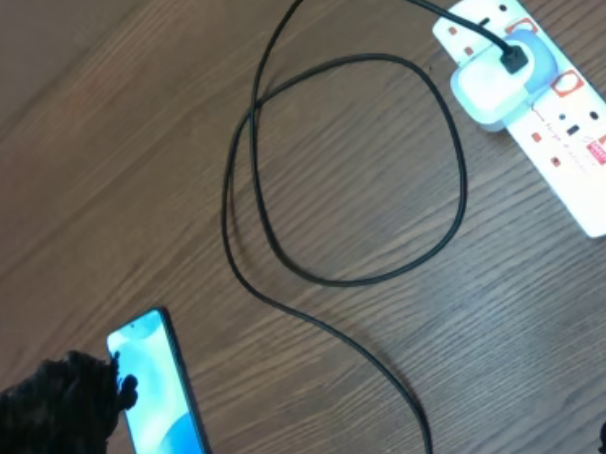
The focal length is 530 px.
Distance from the claw tips to the white adapter at [541, 102] is estimated at 0.320 m.
